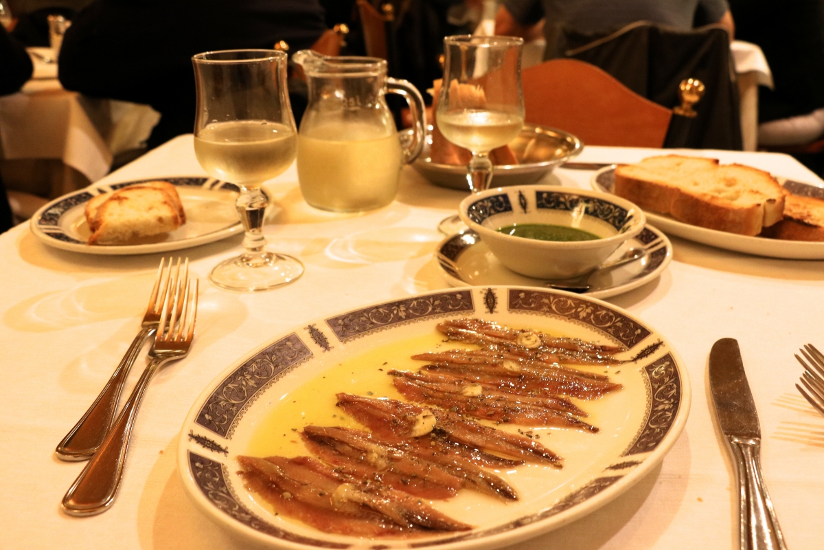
Of the second wine glass at [246, 152] and the fork at table edge at [117, 381], which has the smaller depth?
Answer: the fork at table edge
What's the length of the vector from the plate of bread slices at [139, 217] to the marinated sardine fillet at [340, 499]?
Answer: 35.1 centimeters
How big is the depth gap between the plate of bread slices at [139, 217] and the marinated sardine fillet at [340, 499]?
Answer: 26.7 centimeters
